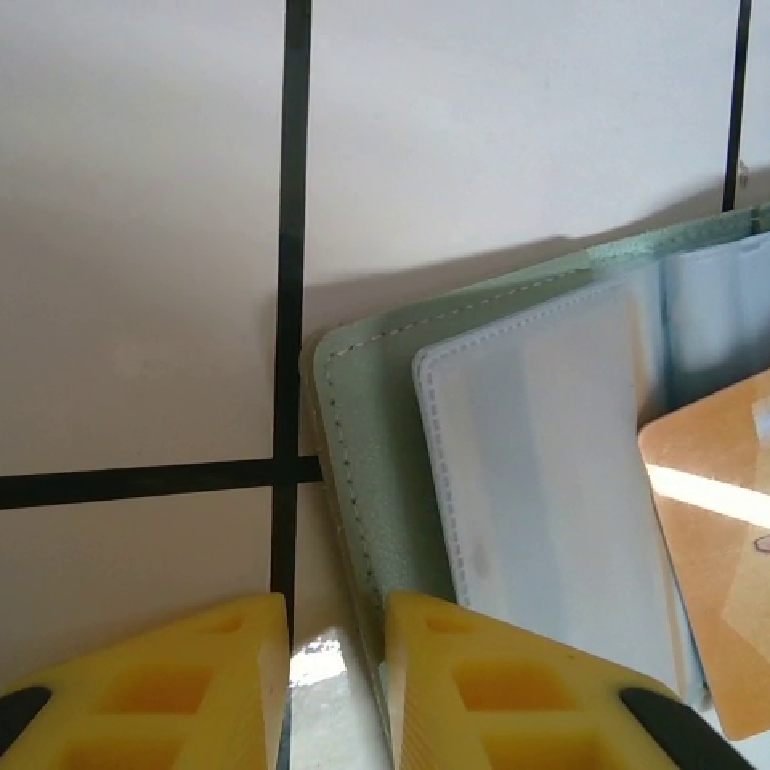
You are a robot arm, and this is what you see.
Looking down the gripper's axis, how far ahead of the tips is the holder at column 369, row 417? Approximately 0.012 meters
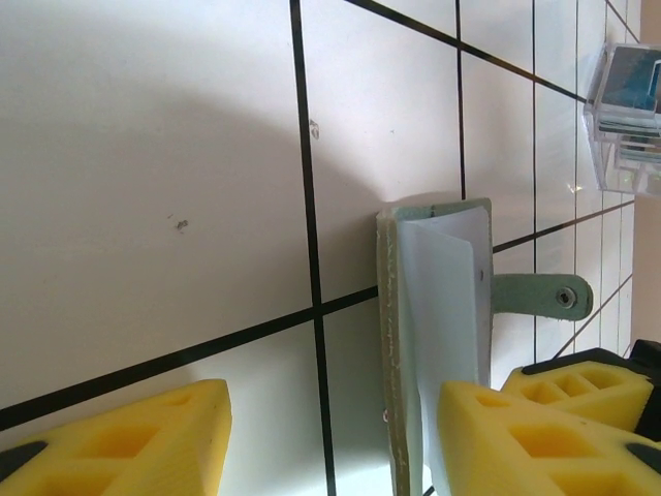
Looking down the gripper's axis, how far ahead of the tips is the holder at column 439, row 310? Approximately 0.033 meters
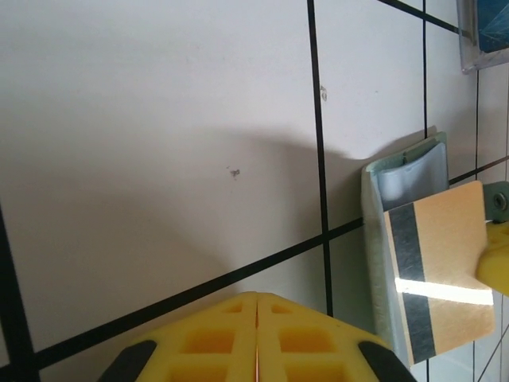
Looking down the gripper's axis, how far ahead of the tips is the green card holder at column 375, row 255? Approximately 0.042 meters
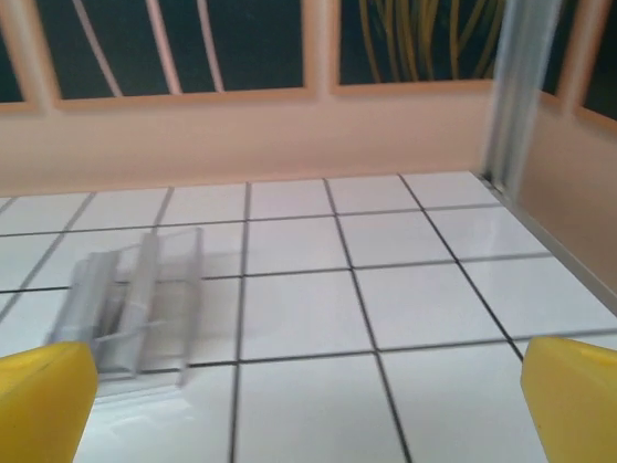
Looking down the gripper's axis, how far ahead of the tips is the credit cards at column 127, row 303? Approximately 0.147 meters
